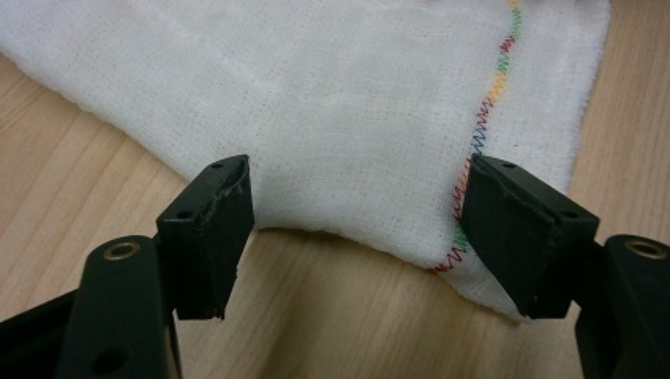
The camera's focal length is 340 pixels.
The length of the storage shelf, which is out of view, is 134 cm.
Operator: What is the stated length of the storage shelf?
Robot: The stated length of the storage shelf is 134 cm.
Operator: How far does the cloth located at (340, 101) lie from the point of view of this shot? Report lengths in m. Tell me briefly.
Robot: It's about 0.109 metres away.
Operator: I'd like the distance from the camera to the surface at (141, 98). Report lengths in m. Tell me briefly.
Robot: That's 0.113 metres.
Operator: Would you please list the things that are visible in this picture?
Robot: The picture shows a white cloth with colourful stitching, a wood-grain surface and the black fingers of a gripper.
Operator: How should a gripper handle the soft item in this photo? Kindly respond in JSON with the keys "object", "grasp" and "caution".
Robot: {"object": "white cloth", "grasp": "Pinch a fold or an edge of the fabric gently between the two fingers.", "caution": "Avoid pressing hard against the surface beneath or snagging the stitching."}
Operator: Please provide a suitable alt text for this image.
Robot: Two black gripper fingers are positioned over a white cloth with multicoloured zigzag stitching on a wood-grain surface.
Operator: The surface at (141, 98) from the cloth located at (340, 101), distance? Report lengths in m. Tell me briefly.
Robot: That's roughly 0.066 metres.
